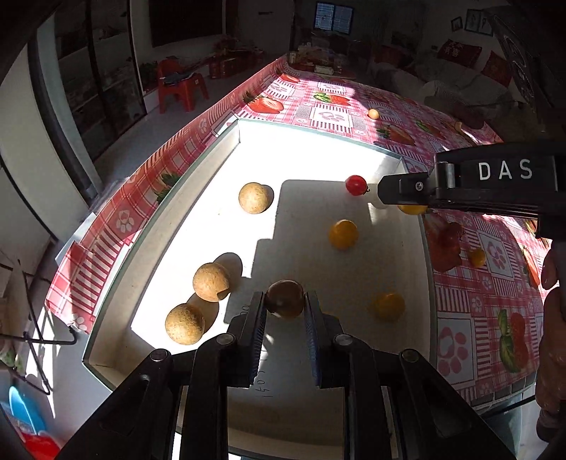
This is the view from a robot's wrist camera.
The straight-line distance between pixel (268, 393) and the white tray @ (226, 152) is 237 mm.
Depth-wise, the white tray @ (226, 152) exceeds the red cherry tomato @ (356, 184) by 31 mm.
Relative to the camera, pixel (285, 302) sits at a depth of 110 mm.
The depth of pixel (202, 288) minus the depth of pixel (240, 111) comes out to -168 mm.
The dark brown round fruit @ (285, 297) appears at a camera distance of 110 mm.
